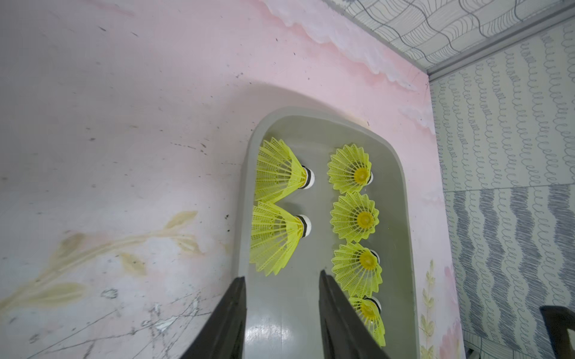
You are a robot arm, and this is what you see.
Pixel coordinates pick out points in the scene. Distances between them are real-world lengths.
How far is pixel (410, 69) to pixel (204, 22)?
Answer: 51.2 cm.
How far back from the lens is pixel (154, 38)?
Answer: 19.7 cm.
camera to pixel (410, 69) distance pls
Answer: 51.4 cm.
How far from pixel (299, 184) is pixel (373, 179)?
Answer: 16.9 cm.
